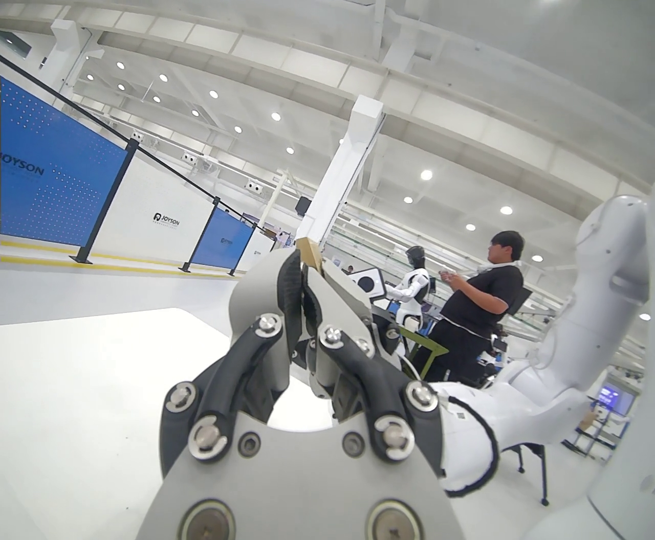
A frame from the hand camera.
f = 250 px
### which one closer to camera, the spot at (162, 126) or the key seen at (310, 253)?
key seen at (310, 253)

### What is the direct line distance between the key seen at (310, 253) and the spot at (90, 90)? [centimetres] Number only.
1053.9

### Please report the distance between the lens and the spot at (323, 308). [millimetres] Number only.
118

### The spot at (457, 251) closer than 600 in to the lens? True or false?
True

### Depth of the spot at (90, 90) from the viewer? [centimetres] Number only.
653.7

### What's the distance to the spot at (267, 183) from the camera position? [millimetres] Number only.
7352

